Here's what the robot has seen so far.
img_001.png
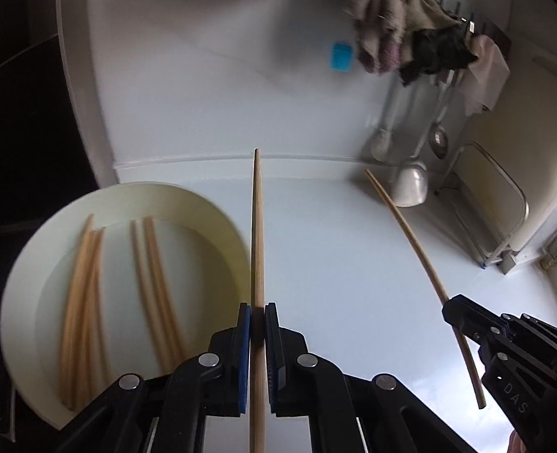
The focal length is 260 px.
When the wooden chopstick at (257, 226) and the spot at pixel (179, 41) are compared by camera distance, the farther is the spot at pixel (179, 41).
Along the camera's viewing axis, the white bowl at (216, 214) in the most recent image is 27.5 centimeters out.
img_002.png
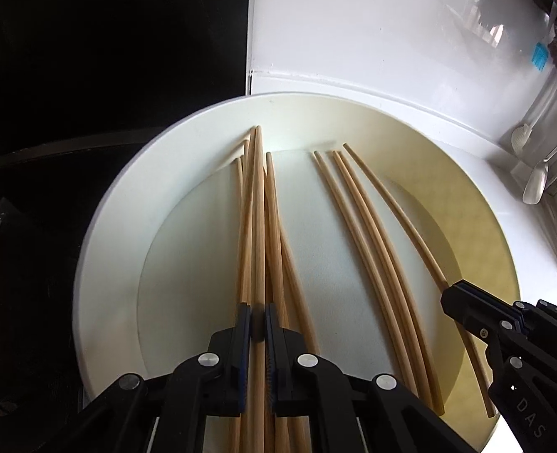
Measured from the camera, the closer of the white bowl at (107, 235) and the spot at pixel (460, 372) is the white bowl at (107, 235).
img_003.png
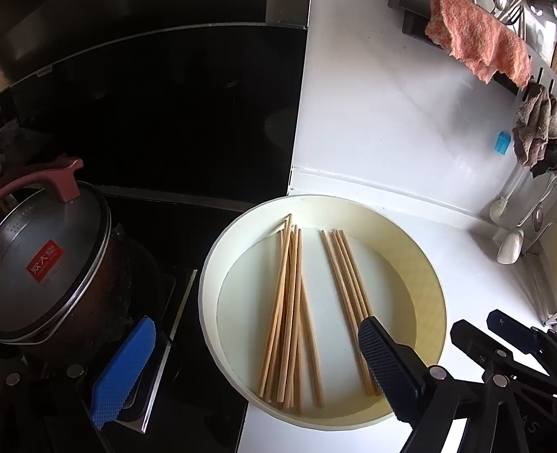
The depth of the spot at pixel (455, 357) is 28.2 centimeters.
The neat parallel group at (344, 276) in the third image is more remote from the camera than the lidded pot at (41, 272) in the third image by 20.4 centimeters.
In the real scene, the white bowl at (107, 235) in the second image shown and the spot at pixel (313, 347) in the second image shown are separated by 13.6 centimeters, point to point.
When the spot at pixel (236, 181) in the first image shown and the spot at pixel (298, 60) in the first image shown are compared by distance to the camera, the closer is the spot at pixel (298, 60) in the first image shown.
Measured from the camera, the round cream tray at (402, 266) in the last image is 33.8 centimeters away.
